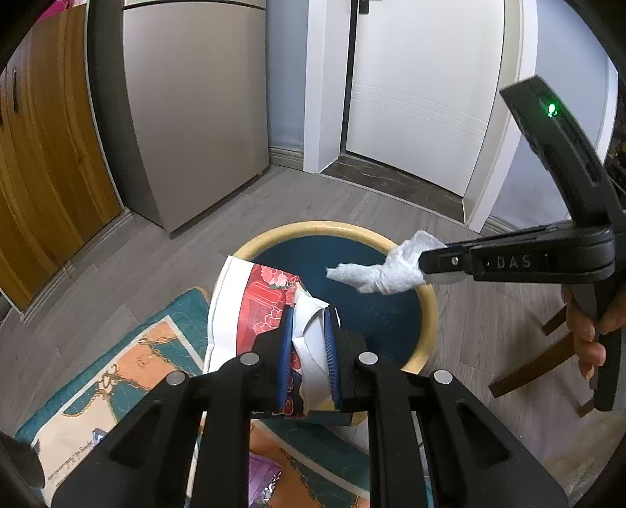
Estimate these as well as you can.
Quick one: depth of the grey fridge @ (x=196, y=102), in mm? Answer in a sentence.

The camera is separated from the grey fridge @ (x=196, y=102) by 547 millimeters.

Tell me the distance between the camera and the white door @ (x=423, y=90). Use mm. Answer in a sentence.

The camera sees the white door @ (x=423, y=90) at a depth of 812 millimeters.

Need depth of the point at (x=340, y=213) from the camera. Use mm. Tell me briefly.

The point at (x=340, y=213) is at a depth of 831 millimeters.

Which object, the point at (x=408, y=177) or the point at (x=308, y=338), has more distance to the camera? Answer in a sentence.

Ranking the point at (x=408, y=177) and the point at (x=308, y=338) by depth, the farther comes out as the point at (x=408, y=177).

Find the distance between the point at (x=333, y=438) and the camera. Use mm. Answer in a sentence.

The range from the camera to the point at (x=333, y=438) is 180 millimeters.

which one closer to camera, the point at (x=212, y=365) or the point at (x=359, y=172)? Answer in a sentence.

Of the point at (x=212, y=365) and the point at (x=359, y=172), the shallower in depth is the point at (x=212, y=365).

